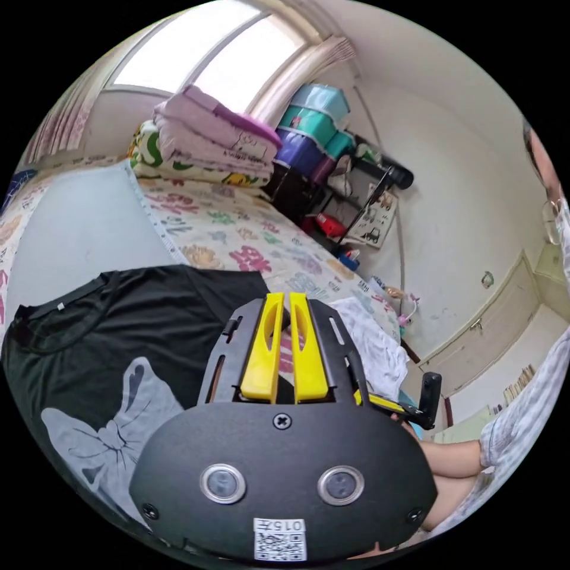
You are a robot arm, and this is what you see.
**Question:** Can you tell if the point at (275, 198) is closer to the camera than the point at (224, 210)?
**Answer:** no

**Question:** Under 20 in from the camera, the point at (147, 310)?
**Answer:** yes

**Question:** I want to know how far the point at (257, 199) is from the camera.
**Answer:** ~58.5 in

**Question:** When you look at this picture and think about how far things are from the camera, which would you say is nearer, the point at (186, 402) or the point at (313, 143)?
**Answer:** the point at (186, 402)

